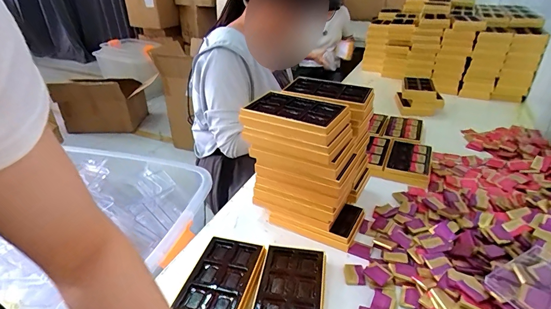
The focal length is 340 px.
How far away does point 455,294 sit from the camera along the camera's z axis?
51.0cm

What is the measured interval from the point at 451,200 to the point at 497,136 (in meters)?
0.46

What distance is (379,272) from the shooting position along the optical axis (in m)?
0.57

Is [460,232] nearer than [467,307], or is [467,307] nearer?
[467,307]

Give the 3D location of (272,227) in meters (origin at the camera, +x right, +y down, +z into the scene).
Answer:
(-0.007, 0.150, 0.697)

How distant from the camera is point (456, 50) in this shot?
1.31 m

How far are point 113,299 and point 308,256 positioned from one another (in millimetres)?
356

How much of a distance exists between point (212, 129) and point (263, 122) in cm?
46.9

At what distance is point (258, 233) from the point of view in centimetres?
68.4

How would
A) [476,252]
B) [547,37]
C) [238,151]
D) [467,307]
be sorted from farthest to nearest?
[547,37] > [238,151] > [476,252] > [467,307]

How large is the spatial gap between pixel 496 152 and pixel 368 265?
24.79 inches

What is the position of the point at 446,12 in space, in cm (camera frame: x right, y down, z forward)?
(81.7, -68.3, 161.8)

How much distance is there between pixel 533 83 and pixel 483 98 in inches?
6.91

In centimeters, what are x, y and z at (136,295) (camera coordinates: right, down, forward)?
(-12.9, 13.2, 31.5)

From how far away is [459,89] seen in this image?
4.561ft

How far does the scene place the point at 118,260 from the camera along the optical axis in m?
0.32

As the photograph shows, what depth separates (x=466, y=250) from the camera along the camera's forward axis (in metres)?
0.60

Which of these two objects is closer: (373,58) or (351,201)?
(351,201)

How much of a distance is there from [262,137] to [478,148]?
2.452 feet

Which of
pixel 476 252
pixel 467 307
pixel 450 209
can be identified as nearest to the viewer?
pixel 467 307

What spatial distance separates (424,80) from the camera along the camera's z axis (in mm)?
1292

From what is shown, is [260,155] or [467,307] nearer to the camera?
[467,307]

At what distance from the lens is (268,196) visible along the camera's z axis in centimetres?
66.8
